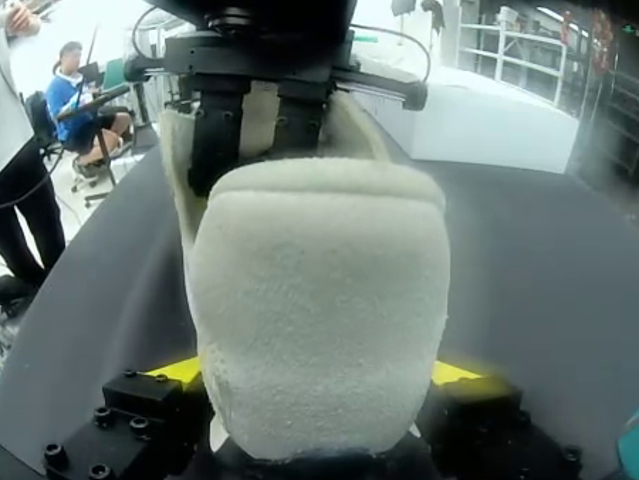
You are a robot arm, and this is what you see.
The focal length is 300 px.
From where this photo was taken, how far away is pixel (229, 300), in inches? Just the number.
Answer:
3
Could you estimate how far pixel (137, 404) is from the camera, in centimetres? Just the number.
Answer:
6
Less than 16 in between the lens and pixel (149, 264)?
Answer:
yes
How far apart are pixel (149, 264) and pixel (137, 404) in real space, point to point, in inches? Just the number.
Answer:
6
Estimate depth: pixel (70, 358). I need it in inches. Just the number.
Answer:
5
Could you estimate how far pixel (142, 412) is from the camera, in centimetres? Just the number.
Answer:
6
